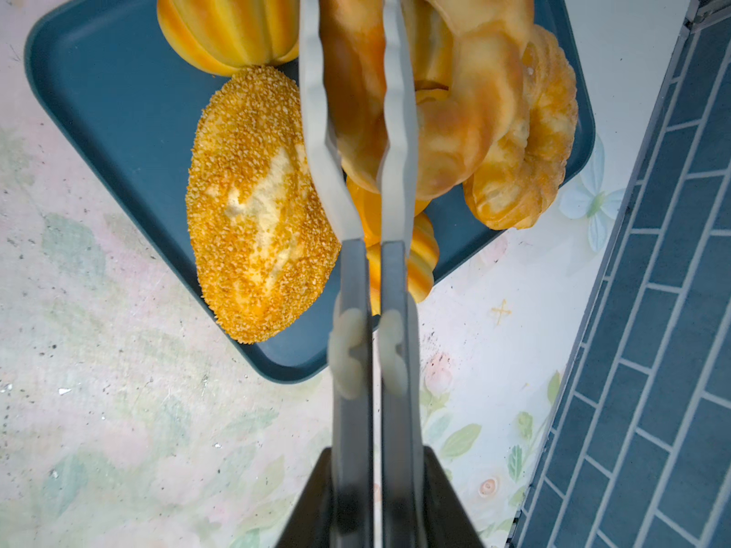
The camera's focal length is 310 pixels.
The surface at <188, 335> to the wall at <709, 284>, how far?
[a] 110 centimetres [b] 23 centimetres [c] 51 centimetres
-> c
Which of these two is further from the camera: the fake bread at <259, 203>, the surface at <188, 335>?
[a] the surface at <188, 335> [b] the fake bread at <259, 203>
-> a
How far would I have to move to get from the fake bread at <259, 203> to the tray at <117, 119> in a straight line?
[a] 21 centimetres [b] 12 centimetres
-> b
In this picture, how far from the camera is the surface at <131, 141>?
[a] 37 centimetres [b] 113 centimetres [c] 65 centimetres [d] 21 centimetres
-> d
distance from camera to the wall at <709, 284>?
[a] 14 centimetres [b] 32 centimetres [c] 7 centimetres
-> b
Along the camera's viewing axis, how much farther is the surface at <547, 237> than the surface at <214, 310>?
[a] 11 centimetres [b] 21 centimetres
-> a
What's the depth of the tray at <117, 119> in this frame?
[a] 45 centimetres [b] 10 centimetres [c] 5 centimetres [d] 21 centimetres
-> d
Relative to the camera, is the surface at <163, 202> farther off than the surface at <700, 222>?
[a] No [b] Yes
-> a
